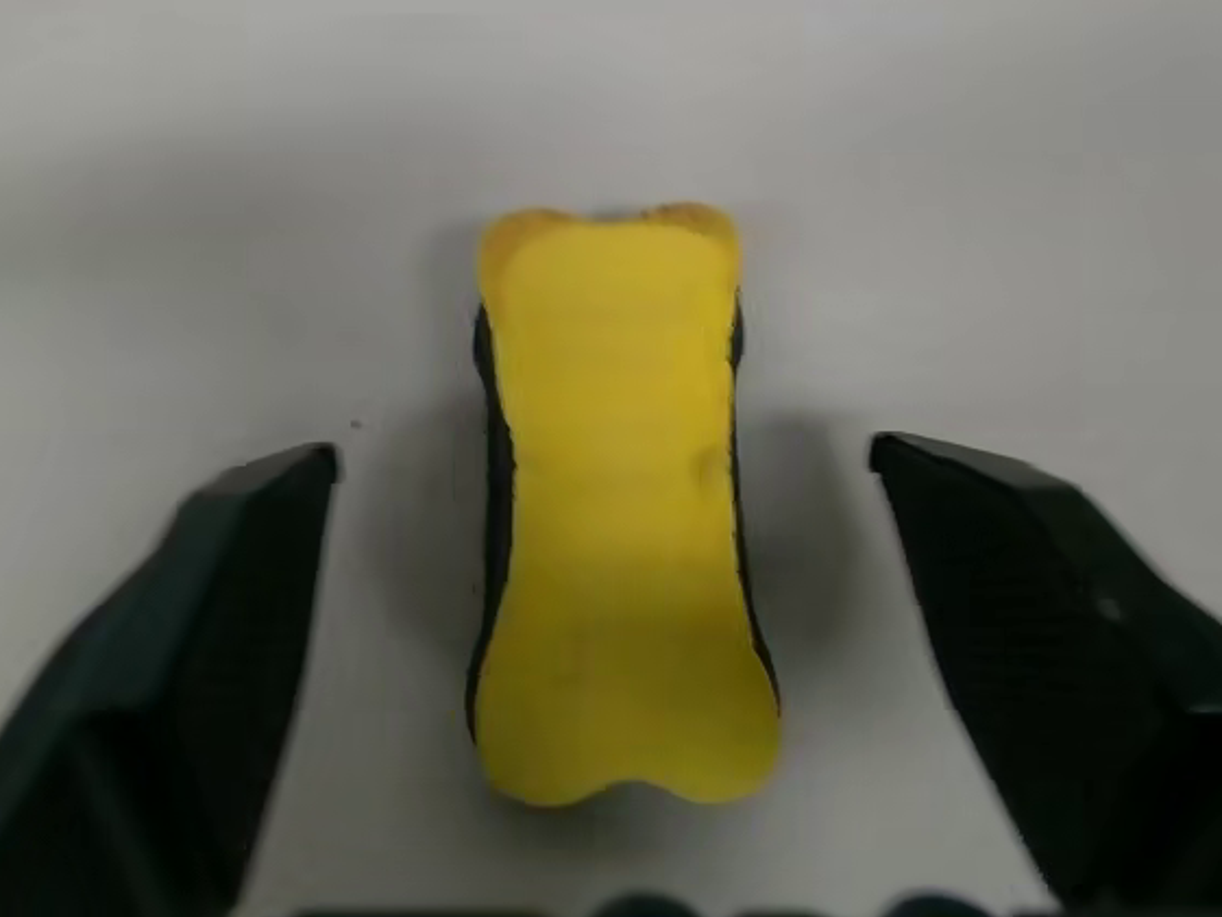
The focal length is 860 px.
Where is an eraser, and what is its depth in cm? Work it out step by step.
Pixel: (624, 506)
Edge pixels: (610, 218), (625, 782)
Span in pixels = sqrt((625 - 610)**2 + (782 - 218)**2) = 564 px
Real span ~ 6.9 cm
Depth = focal length * real span / span in pixels = 860 * 6.9 / 564 = 10.5 cm
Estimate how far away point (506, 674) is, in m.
0.099
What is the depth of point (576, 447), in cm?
9.9
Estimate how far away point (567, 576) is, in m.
0.095
